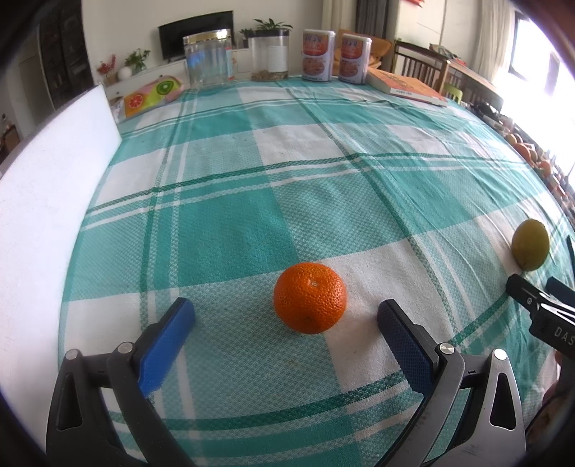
Of the orange at (309, 303) and the book at (405, 86), the one nearer the lens is the orange.
A straight line from the book at (405, 86) to the orange at (309, 303) would be 53.1cm long.
Along the camera's viewing axis, point (348, 143) is 21.0cm out.
Between point (339, 59) and point (390, 64), the one closer to the camera is point (339, 59).
The depth at point (167, 90) is 29.4cm.
Measured from the camera, point (376, 96) is 33.6cm away.
Of point (343, 320) and point (162, 169), the more remote from the camera is point (162, 169).
